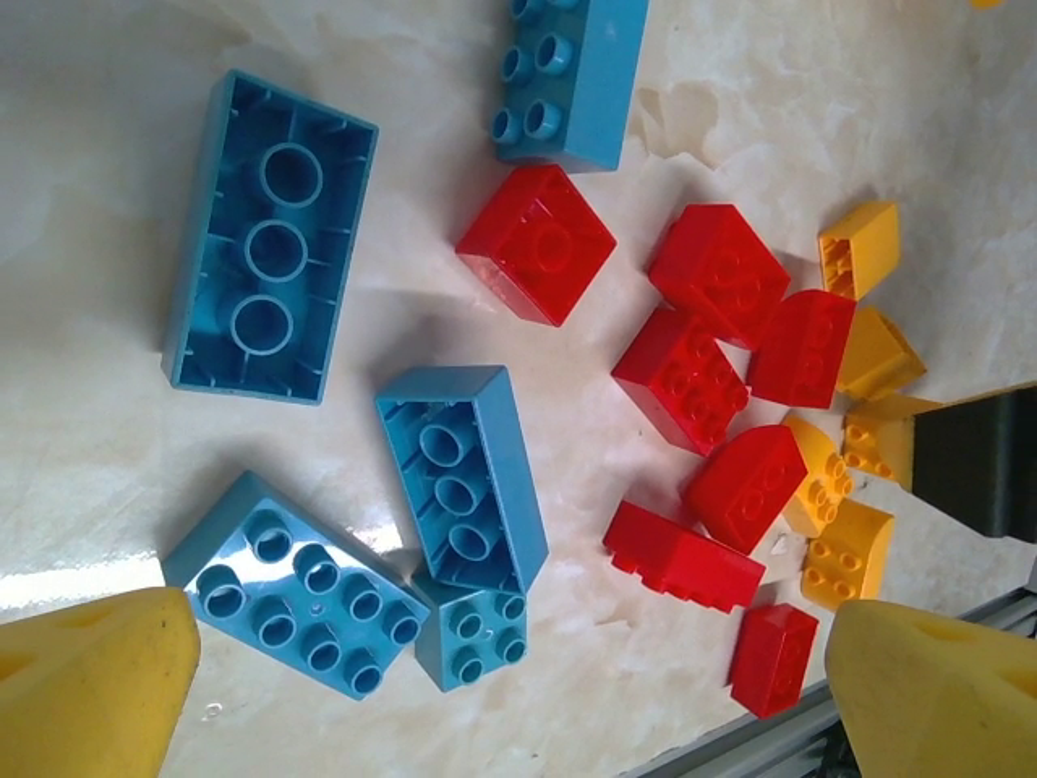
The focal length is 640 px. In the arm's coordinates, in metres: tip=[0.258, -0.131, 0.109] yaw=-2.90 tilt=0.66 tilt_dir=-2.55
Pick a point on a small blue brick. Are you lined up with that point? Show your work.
Small blue brick: at (472, 634)
Where the gripper would land if lowered straight down: (298, 451)
Gap right in the image ≈ 0.040 m
Gap up in the image ≈ -0.059 m
Image right, in the arm's axes = (cos(yaw), sin(yaw)) = (cos(-2.90), sin(-2.90)) = (-0.971, -0.239)
Image up, in the arm's axes = (-sin(yaw), cos(yaw)) = (0.239, -0.971)
Move = gap right · image right + gap up · image up = 0.040 · (-0.971, -0.239) + (-0.059) · (0.239, -0.971) = (-0.053, 0.048) m
New position = tip + move = (0.258, -0.131) + (-0.053, 0.048) = (0.205, -0.083) m
Length of the move = √((-0.053)² + 0.048²) = 0.072 m
Lined up (within 0.02 m)? 0.072 ≥ 0.02, so no
